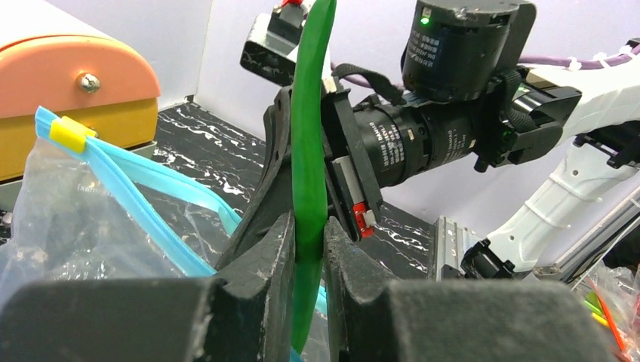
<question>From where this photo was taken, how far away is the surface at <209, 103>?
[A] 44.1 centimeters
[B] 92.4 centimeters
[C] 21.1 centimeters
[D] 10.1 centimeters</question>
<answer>[B] 92.4 centimeters</answer>
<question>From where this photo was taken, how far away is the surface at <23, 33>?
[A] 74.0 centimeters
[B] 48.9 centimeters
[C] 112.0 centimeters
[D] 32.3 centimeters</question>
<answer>[D] 32.3 centimeters</answer>
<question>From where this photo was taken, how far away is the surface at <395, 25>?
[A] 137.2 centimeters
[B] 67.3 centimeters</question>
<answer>[B] 67.3 centimeters</answer>
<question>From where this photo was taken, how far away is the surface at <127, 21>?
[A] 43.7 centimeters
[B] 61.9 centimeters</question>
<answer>[B] 61.9 centimeters</answer>
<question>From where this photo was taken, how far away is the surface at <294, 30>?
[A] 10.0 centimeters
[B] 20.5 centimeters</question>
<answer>[B] 20.5 centimeters</answer>
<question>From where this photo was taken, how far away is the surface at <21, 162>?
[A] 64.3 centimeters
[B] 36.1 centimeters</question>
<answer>[B] 36.1 centimeters</answer>
